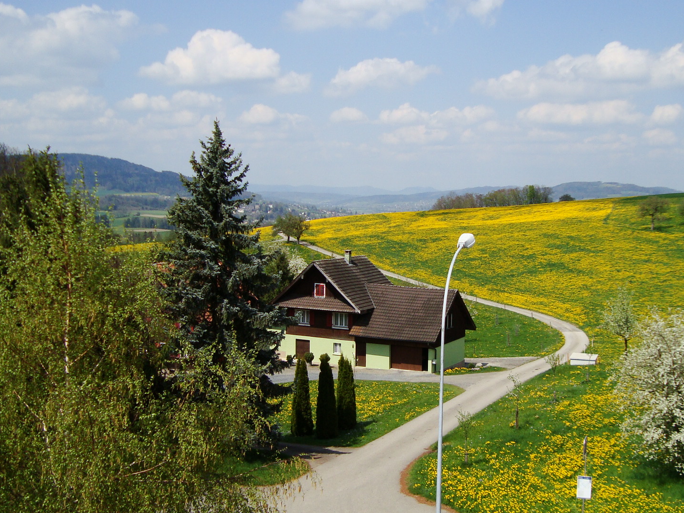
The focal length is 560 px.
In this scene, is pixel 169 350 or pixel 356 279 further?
pixel 356 279

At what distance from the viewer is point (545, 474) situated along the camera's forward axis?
62.8ft

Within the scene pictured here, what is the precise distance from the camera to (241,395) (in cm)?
1152

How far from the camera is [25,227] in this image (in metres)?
10.5

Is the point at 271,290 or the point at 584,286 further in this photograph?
the point at 584,286

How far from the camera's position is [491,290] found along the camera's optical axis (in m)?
62.2

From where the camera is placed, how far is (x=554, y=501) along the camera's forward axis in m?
17.5

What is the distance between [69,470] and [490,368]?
110ft

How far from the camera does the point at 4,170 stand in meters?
54.7

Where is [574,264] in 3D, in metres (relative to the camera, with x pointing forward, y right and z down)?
(67.48, 28.73, 0.97)

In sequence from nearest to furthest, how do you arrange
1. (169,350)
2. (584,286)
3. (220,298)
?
1. (169,350)
2. (220,298)
3. (584,286)

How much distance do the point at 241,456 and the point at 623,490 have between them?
12945mm

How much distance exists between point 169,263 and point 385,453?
11581 millimetres

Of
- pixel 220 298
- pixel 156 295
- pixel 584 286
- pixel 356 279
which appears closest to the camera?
pixel 156 295

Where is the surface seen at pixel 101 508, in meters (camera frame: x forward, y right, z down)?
(8.74, -3.64, 3.84)

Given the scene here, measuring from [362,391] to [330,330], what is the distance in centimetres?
1035

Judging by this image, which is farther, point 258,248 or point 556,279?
point 556,279

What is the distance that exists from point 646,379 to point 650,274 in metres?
47.6

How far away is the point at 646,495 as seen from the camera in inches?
688

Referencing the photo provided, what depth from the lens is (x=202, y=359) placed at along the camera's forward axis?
11.3 metres

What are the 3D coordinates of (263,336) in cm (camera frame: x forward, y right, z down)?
(2185, -300, 308)

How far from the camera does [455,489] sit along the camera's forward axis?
748 inches

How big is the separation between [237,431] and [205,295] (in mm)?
10211
